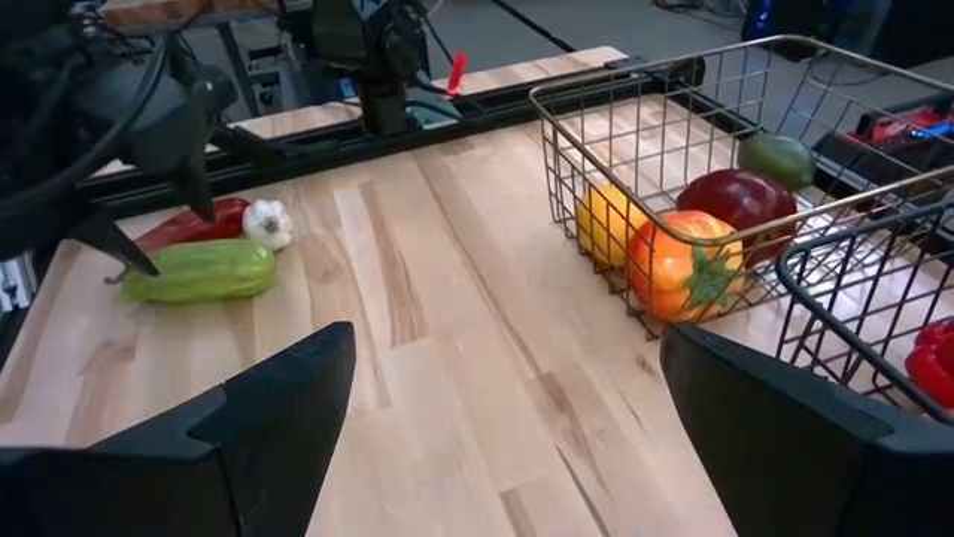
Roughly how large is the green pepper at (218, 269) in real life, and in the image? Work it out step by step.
Physical span ≈ 12.3 cm
Edge pixels: (124, 279), (274, 264)
Apparent span = √((274 - 124)² + (279 - 264)²) = 151 px
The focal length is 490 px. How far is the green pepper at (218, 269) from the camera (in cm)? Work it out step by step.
Distance = focal length · physical span / apparent span = 490 · 12.3 / 151 = 39.9 cm
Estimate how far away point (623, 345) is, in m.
0.35
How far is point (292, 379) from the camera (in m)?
0.08
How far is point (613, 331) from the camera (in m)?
0.36
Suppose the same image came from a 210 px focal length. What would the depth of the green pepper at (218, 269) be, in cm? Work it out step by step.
Distance = focal length · physical span / apparent span = 210 · 12.3 / 151 = 17.1 cm
